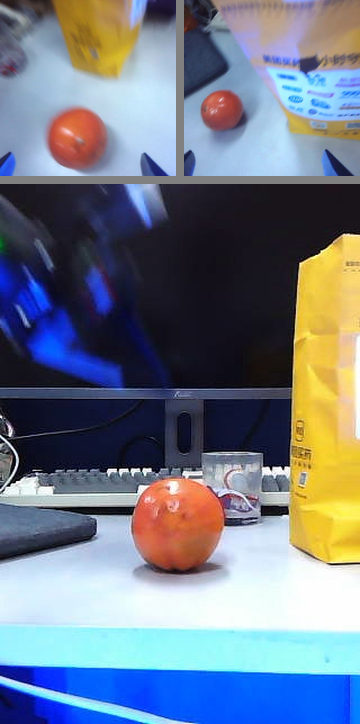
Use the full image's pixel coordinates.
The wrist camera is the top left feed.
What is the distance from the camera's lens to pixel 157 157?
8.72 inches

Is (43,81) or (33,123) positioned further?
(43,81)

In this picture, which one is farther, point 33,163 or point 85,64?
point 85,64

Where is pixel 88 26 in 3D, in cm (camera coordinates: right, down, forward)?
(0.0, -7.8, 21.3)

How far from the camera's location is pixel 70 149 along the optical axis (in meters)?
0.18

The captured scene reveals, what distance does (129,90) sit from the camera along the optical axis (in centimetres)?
28.4

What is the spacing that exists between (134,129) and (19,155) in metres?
0.18

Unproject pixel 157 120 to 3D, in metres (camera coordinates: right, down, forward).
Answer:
(0.104, 0.049, 0.248)

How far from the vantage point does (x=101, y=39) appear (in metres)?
0.23

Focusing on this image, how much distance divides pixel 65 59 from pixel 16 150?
191 mm

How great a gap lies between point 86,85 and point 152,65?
12.7 cm

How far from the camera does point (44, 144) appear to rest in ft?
0.85

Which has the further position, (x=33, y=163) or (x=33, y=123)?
(x=33, y=123)

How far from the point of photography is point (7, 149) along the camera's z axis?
0.875 ft

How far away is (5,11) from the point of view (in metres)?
0.40

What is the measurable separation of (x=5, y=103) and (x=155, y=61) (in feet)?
0.95

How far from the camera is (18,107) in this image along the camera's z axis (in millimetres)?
306
